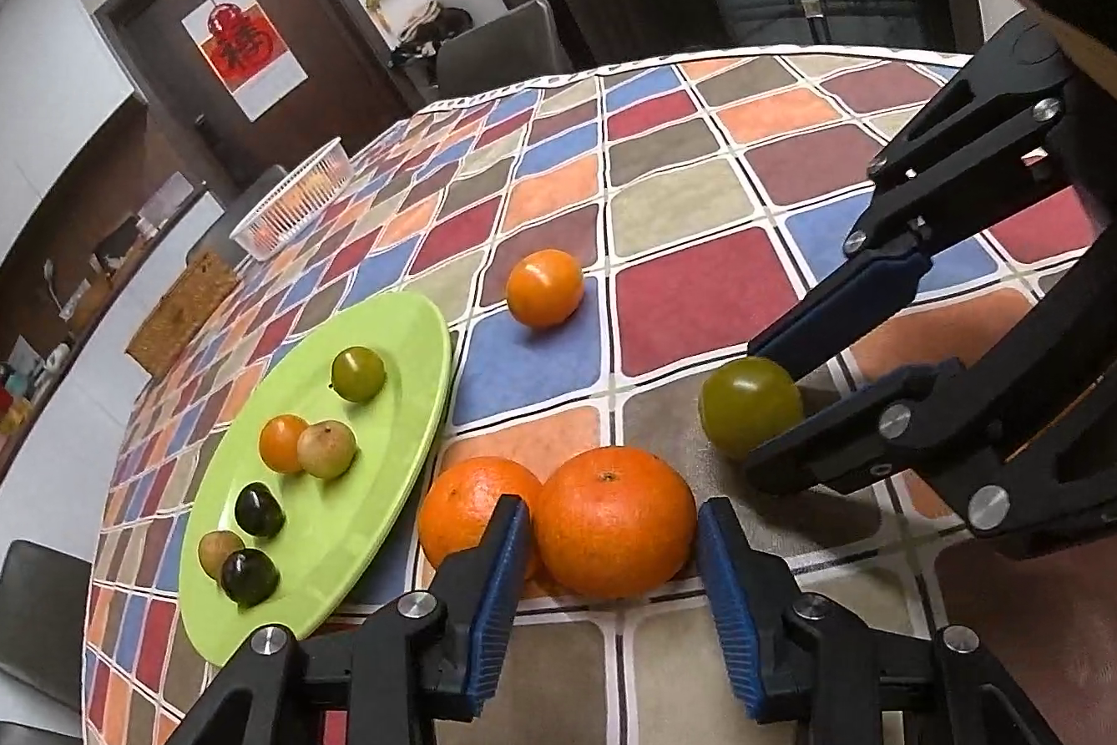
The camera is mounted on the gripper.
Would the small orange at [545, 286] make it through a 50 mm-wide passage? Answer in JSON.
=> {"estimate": true}
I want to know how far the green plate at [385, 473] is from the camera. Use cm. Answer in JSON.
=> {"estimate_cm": 18.5}
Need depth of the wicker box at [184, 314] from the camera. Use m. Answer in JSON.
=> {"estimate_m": 0.673}
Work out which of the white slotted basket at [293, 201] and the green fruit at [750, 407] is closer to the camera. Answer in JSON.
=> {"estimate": "green fruit"}
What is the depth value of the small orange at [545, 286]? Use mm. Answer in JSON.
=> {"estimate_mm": 204}
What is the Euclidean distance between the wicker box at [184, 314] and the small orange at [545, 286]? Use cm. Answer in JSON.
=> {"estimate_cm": 87.2}
